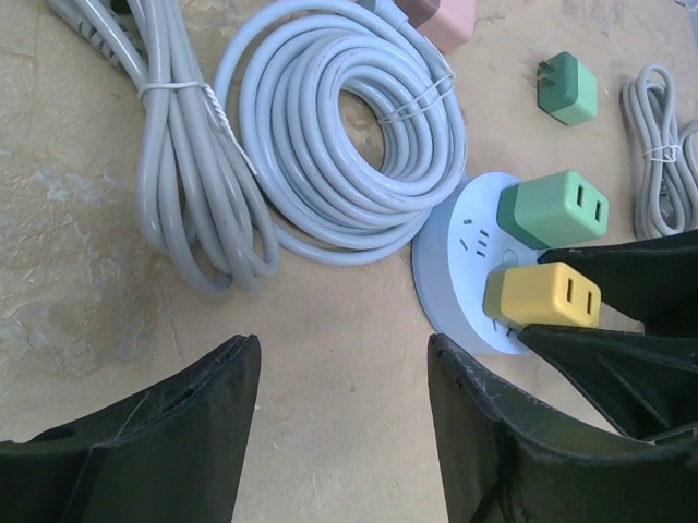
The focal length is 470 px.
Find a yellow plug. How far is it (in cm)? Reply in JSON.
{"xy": [541, 293], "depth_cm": 22.7}
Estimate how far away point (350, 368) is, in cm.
23.5
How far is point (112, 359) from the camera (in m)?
0.173
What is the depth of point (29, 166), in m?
0.166
